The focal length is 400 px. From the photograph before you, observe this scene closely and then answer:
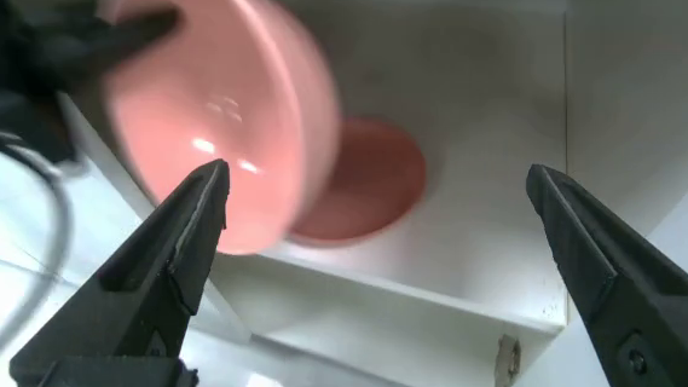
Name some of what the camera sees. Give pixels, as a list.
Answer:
- red plate [371, 197]
- bowl [208, 111]

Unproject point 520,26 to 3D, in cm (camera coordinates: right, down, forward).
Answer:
(28.1, -26.6, 61.2)

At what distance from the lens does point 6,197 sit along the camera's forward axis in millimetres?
420

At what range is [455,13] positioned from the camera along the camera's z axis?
2.090ft

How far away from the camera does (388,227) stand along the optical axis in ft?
1.22

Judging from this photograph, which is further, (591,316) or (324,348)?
(324,348)

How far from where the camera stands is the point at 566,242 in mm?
104

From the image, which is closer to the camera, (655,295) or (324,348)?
(655,295)

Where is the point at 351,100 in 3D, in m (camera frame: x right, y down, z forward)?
(0.011, -0.128, 0.544)

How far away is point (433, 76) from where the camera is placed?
55.7cm

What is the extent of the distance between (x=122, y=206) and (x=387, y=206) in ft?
0.79

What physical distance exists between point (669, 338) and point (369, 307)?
23.41 inches

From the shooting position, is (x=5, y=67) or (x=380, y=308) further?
(x=380, y=308)

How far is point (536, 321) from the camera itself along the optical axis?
321 millimetres

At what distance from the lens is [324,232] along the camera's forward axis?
37.8 cm

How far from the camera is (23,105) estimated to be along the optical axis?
20.1cm

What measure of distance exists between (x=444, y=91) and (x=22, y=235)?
0.58 metres

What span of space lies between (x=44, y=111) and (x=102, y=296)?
7.41 inches
